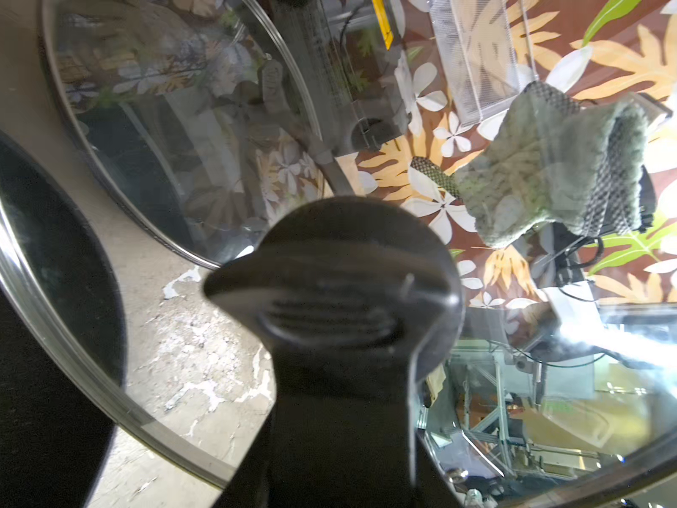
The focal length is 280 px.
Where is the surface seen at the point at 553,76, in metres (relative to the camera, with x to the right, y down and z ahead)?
(0.438, -0.339, 0.572)

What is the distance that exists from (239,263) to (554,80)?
0.766m

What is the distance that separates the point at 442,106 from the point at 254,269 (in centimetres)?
74.5

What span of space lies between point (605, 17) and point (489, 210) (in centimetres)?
58.2

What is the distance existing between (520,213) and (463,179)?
0.052 meters

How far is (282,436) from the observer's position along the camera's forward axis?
0.068 meters

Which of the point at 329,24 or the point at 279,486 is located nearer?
the point at 279,486

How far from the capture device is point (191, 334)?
32.3 centimetres

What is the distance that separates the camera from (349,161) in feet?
2.428

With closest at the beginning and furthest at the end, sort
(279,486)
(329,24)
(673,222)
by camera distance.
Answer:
1. (279,486)
2. (329,24)
3. (673,222)

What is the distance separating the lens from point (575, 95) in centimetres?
57.2

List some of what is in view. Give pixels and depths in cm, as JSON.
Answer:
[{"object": "cloth", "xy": [544, 176], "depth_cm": 21.1}]

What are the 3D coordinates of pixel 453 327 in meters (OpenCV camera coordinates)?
(0.028, 0.017, 0.069)

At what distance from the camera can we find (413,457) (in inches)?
2.62

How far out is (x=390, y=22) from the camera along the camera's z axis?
53.7 cm

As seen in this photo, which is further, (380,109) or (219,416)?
(380,109)

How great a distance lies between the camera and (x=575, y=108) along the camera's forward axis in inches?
7.26

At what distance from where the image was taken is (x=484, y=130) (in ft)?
2.171
